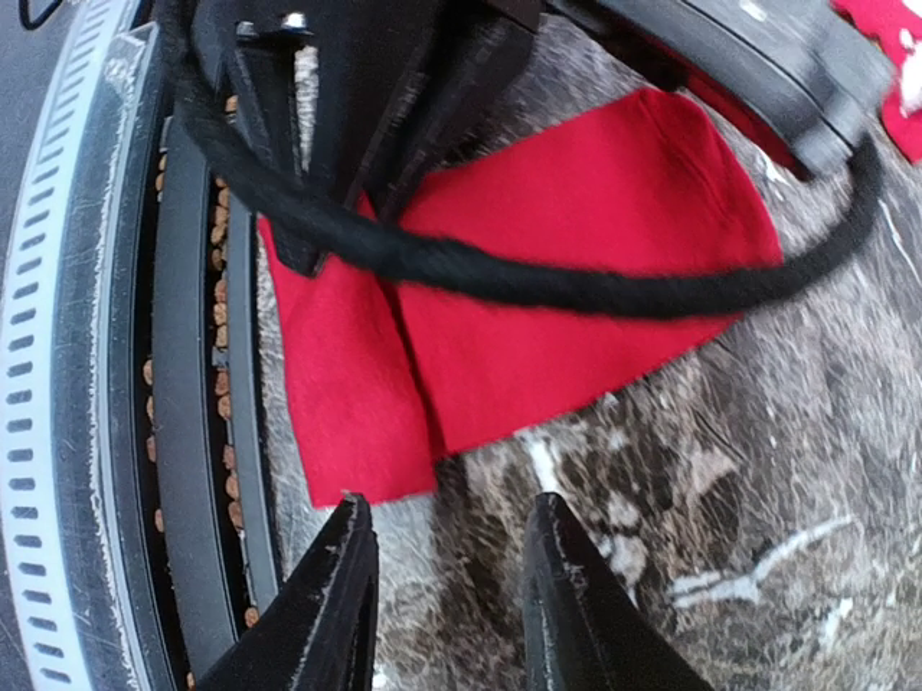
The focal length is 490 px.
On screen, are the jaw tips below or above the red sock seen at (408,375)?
below
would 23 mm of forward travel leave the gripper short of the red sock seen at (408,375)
yes
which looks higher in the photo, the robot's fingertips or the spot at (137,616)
the robot's fingertips
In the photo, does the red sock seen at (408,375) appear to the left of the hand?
yes
